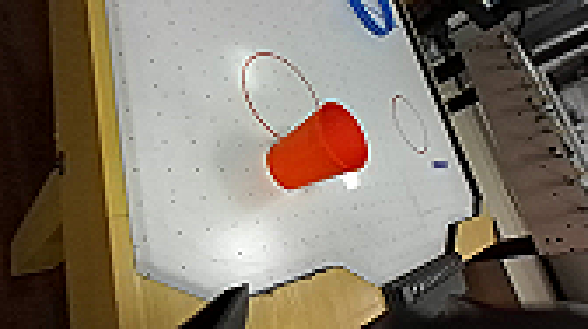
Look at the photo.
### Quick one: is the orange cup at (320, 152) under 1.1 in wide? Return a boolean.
false

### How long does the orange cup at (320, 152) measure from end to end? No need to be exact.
I make the orange cup at (320, 152) about 4 in.

